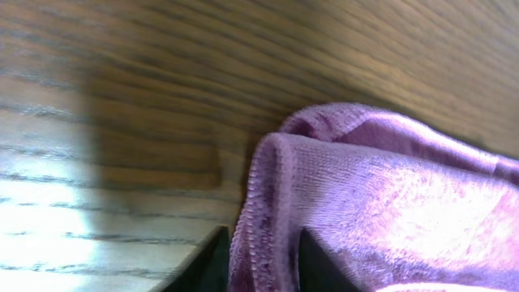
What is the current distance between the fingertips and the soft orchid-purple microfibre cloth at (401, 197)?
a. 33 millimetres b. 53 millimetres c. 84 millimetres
c

